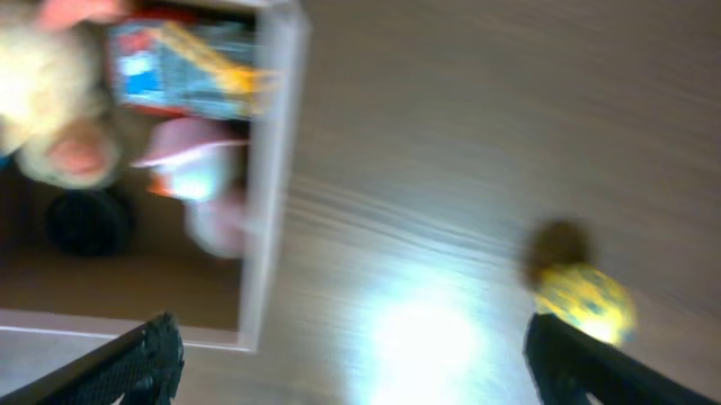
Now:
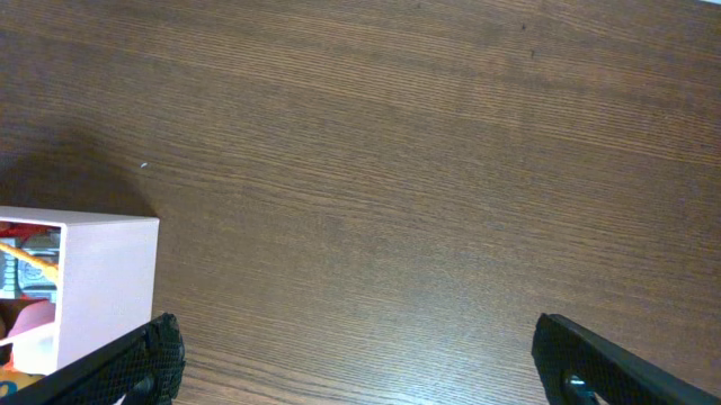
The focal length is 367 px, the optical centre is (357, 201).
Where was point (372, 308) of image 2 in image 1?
[511, 154]
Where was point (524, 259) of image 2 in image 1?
[676, 112]
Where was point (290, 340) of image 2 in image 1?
[422, 182]
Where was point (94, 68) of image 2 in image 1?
out of view
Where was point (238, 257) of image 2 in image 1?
[376, 87]
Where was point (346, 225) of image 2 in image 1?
[501, 59]
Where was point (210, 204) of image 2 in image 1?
[346, 18]
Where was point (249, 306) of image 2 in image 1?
[384, 145]
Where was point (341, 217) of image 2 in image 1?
[498, 48]
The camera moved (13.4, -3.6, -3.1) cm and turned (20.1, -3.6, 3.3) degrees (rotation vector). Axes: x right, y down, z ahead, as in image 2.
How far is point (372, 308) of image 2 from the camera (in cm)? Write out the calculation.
Match in image 1: (511, 154)
Lens distortion: small
Corrected for the turn = (511, 154) rotated by (-20.1, 3.6, -3.3) degrees = (542, 275)
Shift in x = 542 - 372 = 170 px
Pixels from centre = 542 - 357 = 185 px
Depth = (focal length * move right - pixels from centre * move ahead) / shift = (367 * 13.4 - 185 * (-3.1)) / 170 = (4917.8 - (-573.5)) / 170 = 5491.3 / 170 = 32.3 cm
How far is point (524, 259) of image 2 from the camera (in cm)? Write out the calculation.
Match in image 1: (676, 112)
Lens distortion: small
Corrected for the turn = (676, 112) rotated by (-20.1, 3.6, -3.3) degrees = (705, 222)
Shift in x = 705 - 524 = 181 px
Pixels from centre = 705 - 357 = 348 px
Depth = (focal length * move right - pixels from centre * move ahead) / shift = (367 * 13.4 - 348 * (-3.1)) / 181 = (4917.8 - (-1078.8)) / 181 = 5996.6 / 181 = 33.1 cm
